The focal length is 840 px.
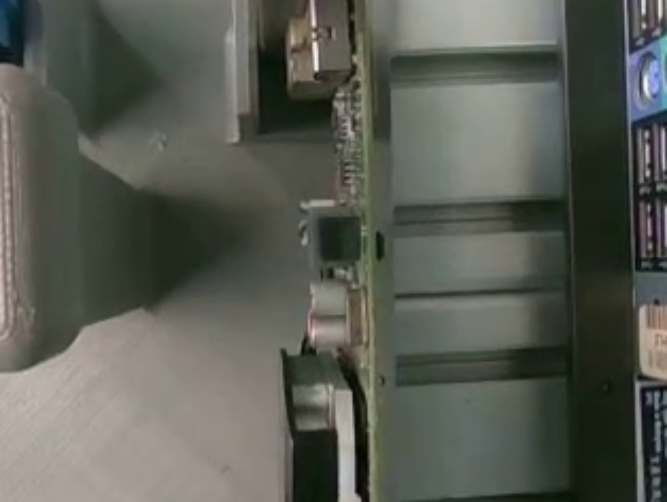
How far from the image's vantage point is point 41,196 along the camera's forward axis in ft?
0.26

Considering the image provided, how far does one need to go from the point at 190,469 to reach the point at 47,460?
0.122 ft

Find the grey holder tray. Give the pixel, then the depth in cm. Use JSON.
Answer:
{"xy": [143, 392], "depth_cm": 21.5}

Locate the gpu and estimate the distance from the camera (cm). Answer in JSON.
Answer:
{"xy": [332, 413], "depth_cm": 14.4}

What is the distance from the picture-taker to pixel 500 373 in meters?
0.23

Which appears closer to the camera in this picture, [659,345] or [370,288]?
[370,288]

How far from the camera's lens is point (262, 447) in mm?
217

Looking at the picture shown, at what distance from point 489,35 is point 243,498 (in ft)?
0.46

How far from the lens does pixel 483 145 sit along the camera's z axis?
22.7 centimetres

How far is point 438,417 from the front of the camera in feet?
0.74

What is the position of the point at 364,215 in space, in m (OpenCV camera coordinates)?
(0.005, -0.006, 0.141)

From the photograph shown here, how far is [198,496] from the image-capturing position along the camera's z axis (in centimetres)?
21.6

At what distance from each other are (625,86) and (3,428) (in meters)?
0.18

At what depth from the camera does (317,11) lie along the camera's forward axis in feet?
0.45

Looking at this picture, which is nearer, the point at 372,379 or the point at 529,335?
the point at 372,379

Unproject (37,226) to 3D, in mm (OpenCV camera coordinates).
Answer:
(-28, -2, 77)

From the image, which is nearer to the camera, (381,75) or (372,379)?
(372,379)

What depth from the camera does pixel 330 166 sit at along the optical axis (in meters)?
0.22

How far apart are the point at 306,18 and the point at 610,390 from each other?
0.13 metres
